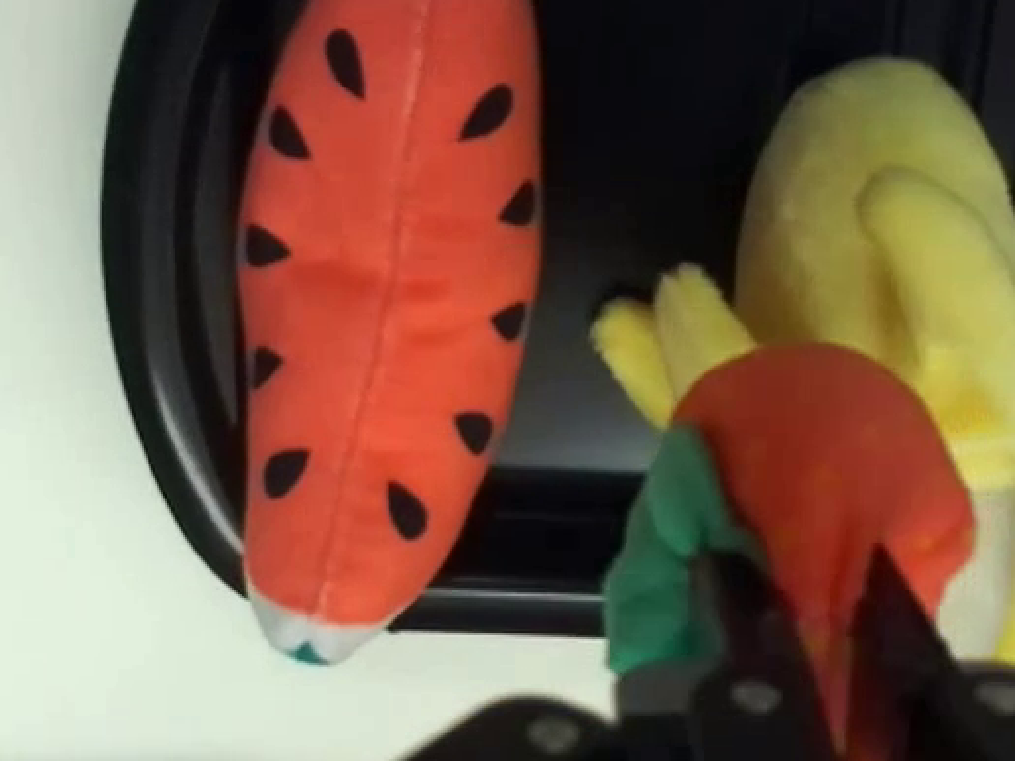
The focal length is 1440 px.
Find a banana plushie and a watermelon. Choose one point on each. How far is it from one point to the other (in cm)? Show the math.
Banana plushie: pixel (878, 258), depth: about 23.3 cm
Watermelon: pixel (388, 238), depth: about 24.7 cm
Gap in the image plane: about 8.0 cm
Depth gap = 24.7 - 23.3 = 1.4 cm
Straight-line distance = sqrt(gap in the image plane^2 + depth gap^2) = sqrt(8.0^2 + 1.4^2) = 8.1 cm
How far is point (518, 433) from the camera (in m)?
0.315
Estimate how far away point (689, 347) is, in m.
0.248
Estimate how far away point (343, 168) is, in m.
0.245
